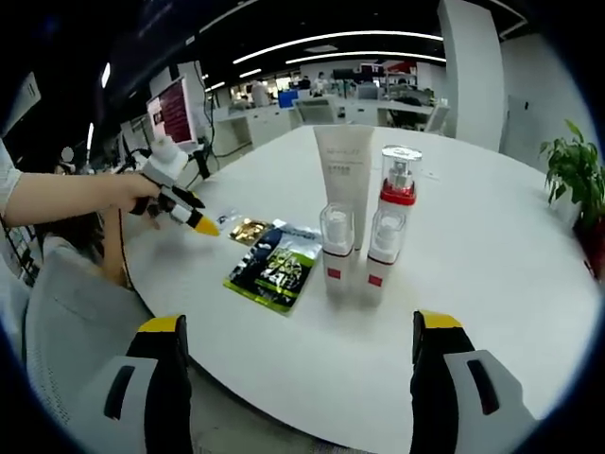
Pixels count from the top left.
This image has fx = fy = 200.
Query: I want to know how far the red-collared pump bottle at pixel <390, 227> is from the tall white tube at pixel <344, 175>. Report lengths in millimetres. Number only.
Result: 77
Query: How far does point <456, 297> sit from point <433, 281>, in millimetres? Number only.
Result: 44
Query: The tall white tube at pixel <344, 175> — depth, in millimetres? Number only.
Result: 201
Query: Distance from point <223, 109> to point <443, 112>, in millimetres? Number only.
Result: 3514
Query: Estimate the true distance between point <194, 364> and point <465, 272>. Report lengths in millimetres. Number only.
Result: 402
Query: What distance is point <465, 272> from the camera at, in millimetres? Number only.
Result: 220
